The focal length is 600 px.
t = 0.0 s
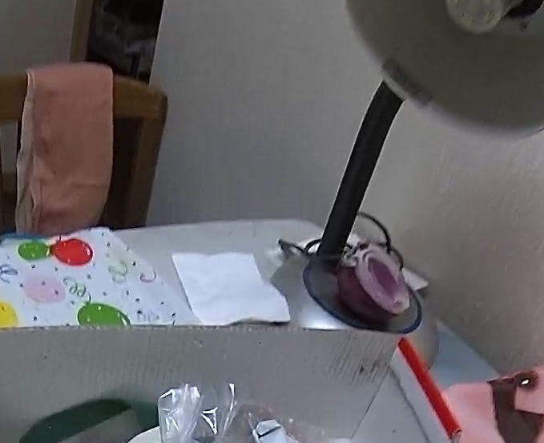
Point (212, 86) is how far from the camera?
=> Roughly 0.978 m from the viewpoint.
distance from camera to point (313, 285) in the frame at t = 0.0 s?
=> That's 0.565 m.
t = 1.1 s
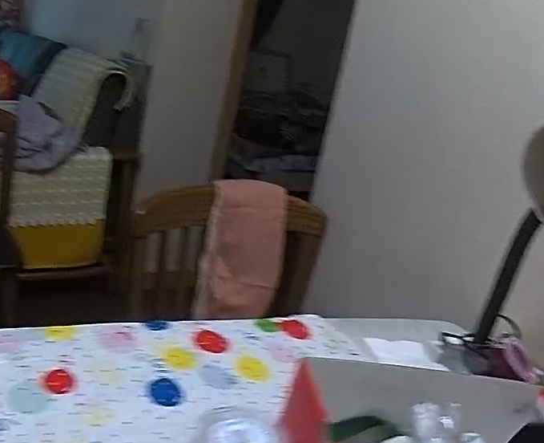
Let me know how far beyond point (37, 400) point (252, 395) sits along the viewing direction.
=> Roughly 0.096 m farther from the camera.
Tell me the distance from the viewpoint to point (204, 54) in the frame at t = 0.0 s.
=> Somewhere near 0.979 m.
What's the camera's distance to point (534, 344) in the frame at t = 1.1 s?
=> 0.874 m, roughly.
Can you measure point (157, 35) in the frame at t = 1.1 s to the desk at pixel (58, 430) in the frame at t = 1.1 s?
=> Around 1.806 m, point to point.
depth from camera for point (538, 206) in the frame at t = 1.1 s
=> 0.565 m, roughly.
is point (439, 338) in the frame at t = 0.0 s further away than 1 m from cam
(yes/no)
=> No.
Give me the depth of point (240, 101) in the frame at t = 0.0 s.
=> Roughly 0.931 m from the viewpoint.
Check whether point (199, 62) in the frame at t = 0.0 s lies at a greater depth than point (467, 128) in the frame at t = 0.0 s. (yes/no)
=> Yes.
